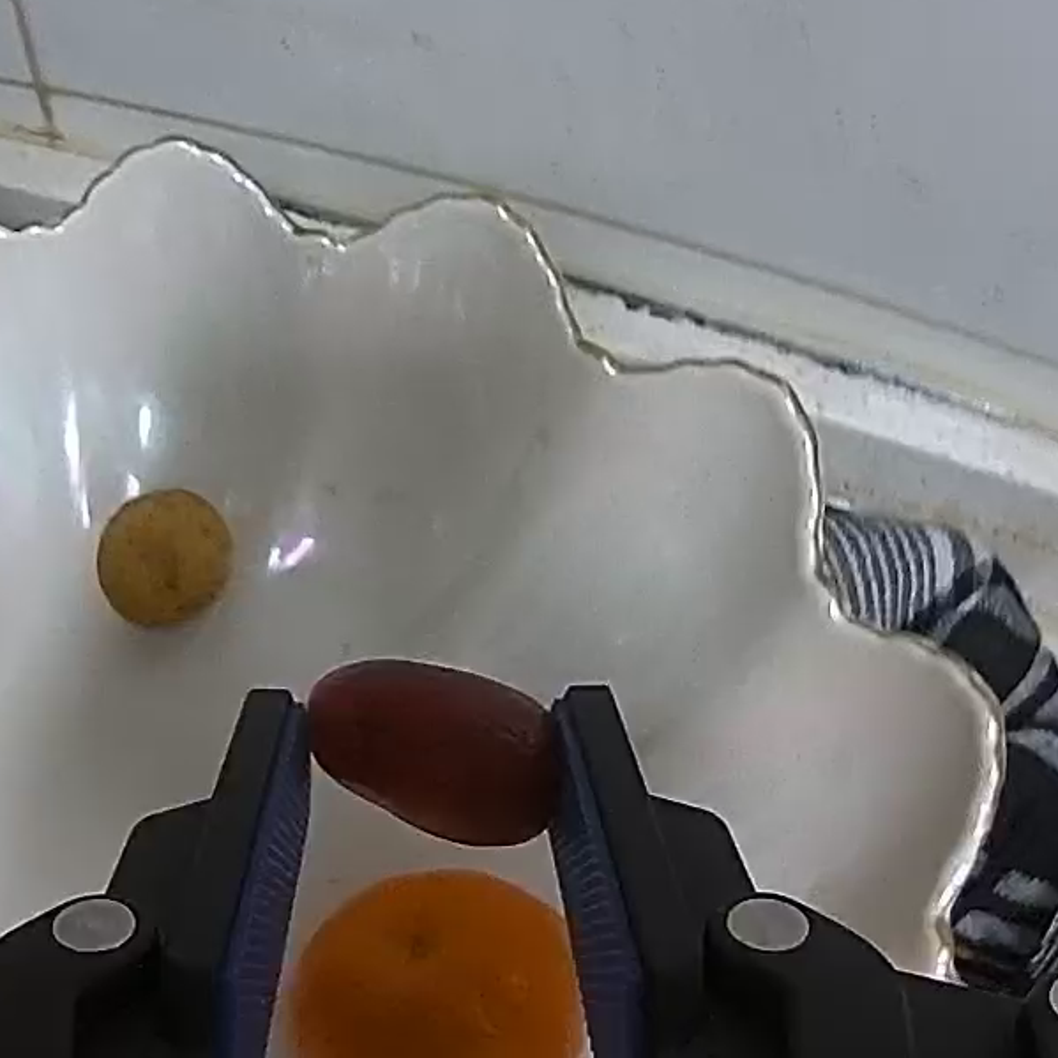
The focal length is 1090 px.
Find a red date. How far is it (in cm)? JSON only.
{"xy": [433, 748], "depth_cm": 11.4}
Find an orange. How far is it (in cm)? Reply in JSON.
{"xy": [433, 1011], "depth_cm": 14.1}
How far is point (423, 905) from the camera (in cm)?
15.4
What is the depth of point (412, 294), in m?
0.205
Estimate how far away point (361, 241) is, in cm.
20.7
